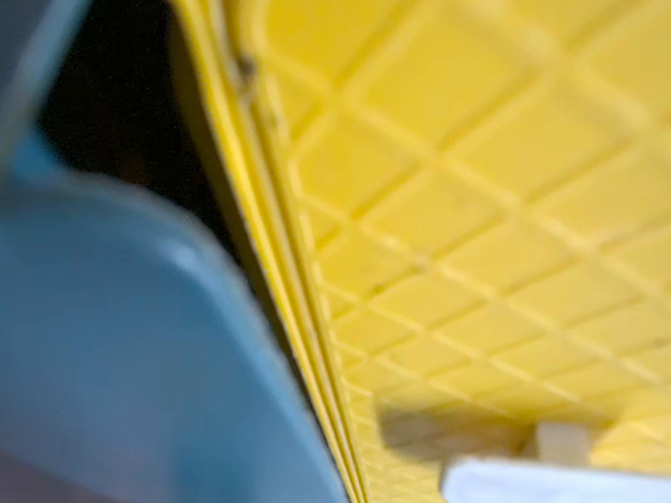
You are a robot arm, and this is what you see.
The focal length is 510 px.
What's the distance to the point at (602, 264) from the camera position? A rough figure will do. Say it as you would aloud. Six centimetres.
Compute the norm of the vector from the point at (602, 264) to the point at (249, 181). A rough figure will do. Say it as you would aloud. Three centimetres.
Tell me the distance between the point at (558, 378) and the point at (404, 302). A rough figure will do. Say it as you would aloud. Three centimetres.
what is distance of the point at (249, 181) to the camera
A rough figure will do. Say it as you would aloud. Five centimetres.
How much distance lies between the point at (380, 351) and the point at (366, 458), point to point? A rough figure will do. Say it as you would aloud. Five centimetres.
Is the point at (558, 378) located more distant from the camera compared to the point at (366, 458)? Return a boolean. False
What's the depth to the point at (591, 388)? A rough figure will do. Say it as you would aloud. Eight centimetres.
